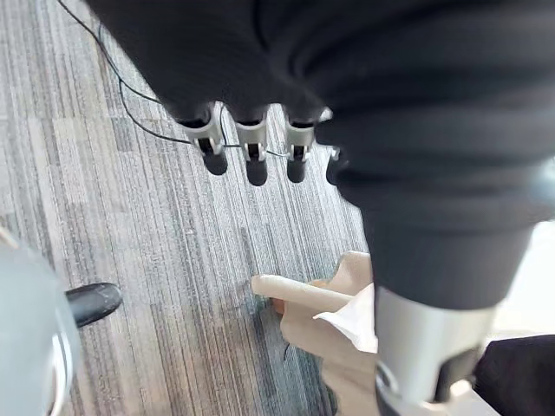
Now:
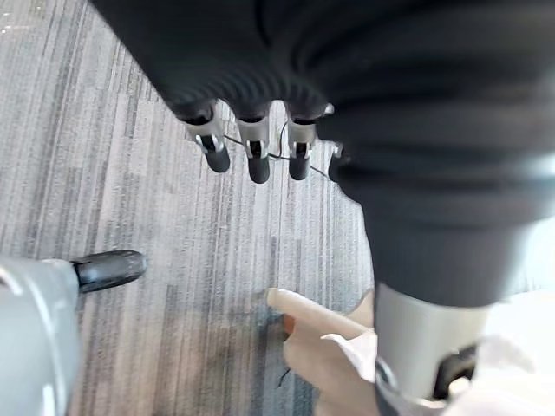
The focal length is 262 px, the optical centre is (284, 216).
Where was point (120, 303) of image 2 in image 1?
[106, 337]
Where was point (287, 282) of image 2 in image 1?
[266, 266]
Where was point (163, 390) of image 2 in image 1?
[177, 400]
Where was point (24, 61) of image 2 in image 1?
out of view
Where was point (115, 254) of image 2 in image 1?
[86, 291]
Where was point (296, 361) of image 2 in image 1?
[294, 338]
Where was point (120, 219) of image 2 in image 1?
[76, 255]
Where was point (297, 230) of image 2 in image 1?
[263, 215]
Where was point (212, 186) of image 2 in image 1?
[165, 194]
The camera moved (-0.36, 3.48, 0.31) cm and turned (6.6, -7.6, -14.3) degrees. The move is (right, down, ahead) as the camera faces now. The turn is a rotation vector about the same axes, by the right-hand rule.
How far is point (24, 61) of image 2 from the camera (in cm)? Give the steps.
Same point in image 1: out of view, so can't triangulate
Depth: about 49.3 cm
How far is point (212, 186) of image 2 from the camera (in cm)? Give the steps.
Same point in image 1: (165, 194)
Lens distortion: small
Corrected for the turn = (165, 194) rotated by (-6.6, 7.6, 14.3) degrees = (210, 201)
Shift in y = 201 - 186 = 15 px
Pixels from centre = 201 - 216 = -15 px
Depth = (focal length * move down - pixels from centre * move ahead) / shift = (262 * 3.48 - (-15) * 0.31) / 15 = (911.76 - (-4.65)) / 15 = 916.41 / 15 = 61.1 cm
